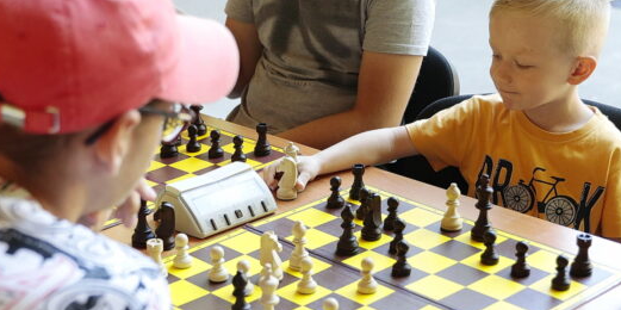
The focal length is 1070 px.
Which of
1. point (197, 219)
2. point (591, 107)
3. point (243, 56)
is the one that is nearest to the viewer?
point (197, 219)

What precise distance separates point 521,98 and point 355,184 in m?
0.39

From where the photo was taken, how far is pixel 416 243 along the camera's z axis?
5.67ft

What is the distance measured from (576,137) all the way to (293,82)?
0.75 meters

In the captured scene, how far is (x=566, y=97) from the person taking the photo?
210 cm

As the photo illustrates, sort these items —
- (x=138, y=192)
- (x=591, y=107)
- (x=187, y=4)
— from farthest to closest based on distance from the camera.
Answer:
(x=187, y=4) > (x=591, y=107) > (x=138, y=192)

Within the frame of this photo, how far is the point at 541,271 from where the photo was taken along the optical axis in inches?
63.9

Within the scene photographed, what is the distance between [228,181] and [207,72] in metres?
0.74

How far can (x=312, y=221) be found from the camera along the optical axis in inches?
72.1

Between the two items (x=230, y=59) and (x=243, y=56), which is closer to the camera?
(x=230, y=59)

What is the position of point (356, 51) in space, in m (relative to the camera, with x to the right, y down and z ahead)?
(0.11, -0.24, 2.46)

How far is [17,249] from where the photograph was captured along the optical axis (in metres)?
1.01

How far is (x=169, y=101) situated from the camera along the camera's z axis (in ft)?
3.61

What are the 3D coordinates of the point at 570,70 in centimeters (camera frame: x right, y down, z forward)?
(51, -16, 207)

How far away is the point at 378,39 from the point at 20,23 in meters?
1.43

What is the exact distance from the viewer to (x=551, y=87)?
2062 millimetres

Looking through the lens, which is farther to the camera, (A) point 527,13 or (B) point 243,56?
(B) point 243,56

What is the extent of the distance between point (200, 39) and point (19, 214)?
10.5 inches

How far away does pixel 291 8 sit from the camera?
99.5 inches

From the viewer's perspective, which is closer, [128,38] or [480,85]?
[128,38]

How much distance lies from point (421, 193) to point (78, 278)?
1.02 meters

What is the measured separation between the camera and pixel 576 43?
206 cm

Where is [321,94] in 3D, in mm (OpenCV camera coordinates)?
(25, -142, 2513)
